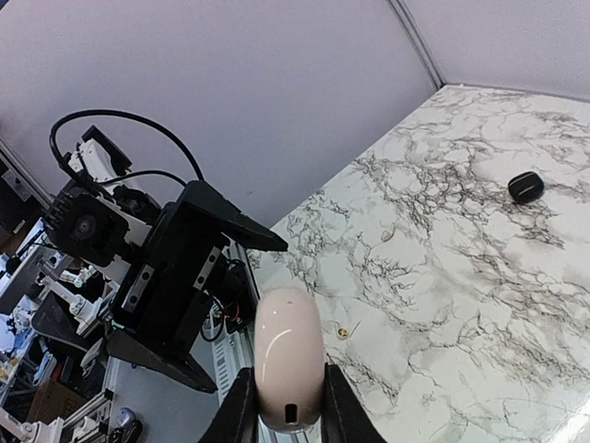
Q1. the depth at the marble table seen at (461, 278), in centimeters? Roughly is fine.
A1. 36

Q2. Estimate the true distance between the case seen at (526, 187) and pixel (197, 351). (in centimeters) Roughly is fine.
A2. 64

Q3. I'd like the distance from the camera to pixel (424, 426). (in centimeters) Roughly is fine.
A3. 25

